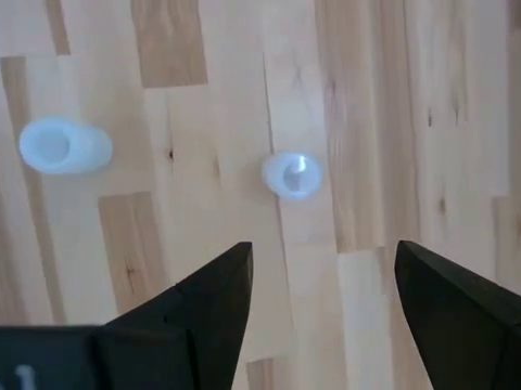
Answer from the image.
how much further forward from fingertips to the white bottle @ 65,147 0.097 m
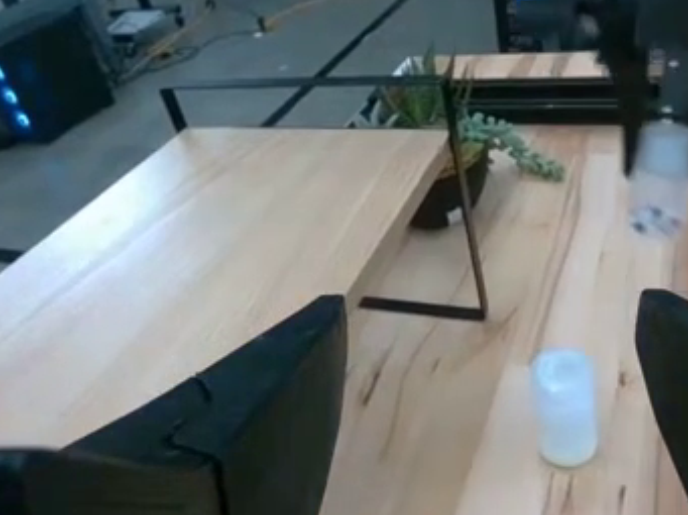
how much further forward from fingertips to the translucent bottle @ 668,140 0.246 m
